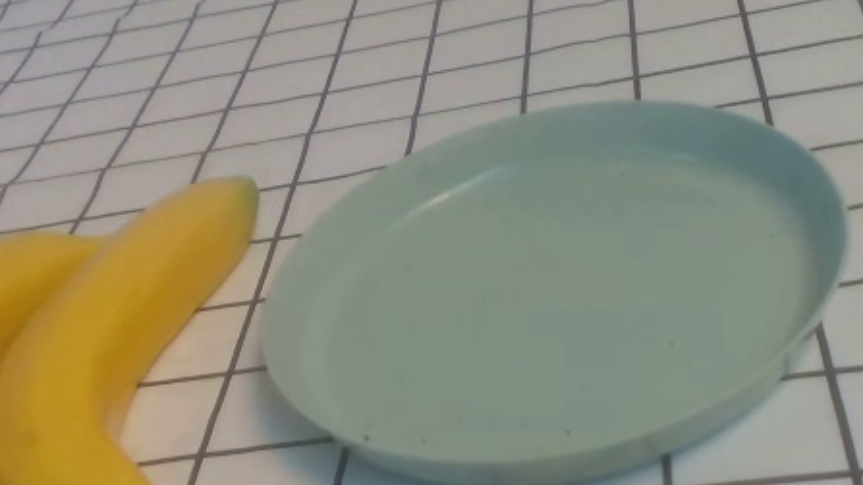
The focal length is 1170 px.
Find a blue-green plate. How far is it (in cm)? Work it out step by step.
Position in the image: (553, 292)
Edge pixels: (270, 368), (846, 224)
Span in the image = √((846 − 270)² + (368 − 224)²) = 594 px
Physical span ≈ 19.4 cm
Distance from the camera = focal length × physical span / span in the image = 1170 × 19.4 / 594 = 38.2 cm
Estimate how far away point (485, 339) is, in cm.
39.6
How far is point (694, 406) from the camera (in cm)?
34.9
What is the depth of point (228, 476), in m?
0.38
